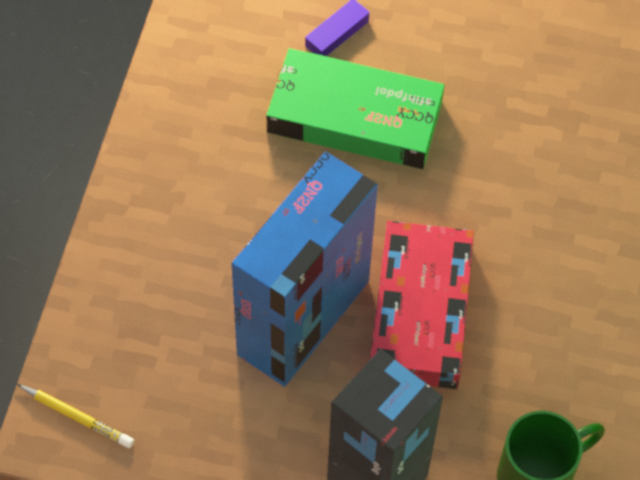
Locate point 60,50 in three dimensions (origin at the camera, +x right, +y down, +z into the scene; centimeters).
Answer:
(-45.5, -33.2, 313.6)

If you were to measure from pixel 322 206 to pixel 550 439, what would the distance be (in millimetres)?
338

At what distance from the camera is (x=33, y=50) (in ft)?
10.29

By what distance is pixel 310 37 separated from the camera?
6.690ft

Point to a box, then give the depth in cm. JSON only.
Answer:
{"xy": [383, 424], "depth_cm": 161.6}

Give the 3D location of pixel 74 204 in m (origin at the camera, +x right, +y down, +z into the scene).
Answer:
(-0.410, -0.059, 2.989)

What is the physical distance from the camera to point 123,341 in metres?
1.87

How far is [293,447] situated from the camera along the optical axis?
182.1cm

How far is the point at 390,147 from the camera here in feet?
6.42

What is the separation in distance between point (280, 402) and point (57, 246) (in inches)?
46.62

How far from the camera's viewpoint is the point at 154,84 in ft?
6.65

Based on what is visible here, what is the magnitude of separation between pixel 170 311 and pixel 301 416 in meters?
0.18

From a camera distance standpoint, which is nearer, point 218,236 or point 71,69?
point 218,236

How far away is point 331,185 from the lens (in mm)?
1727

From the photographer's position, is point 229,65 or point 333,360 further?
point 229,65

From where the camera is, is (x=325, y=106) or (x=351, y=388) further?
(x=325, y=106)

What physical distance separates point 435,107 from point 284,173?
0.597 ft

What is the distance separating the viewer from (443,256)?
188.6 cm
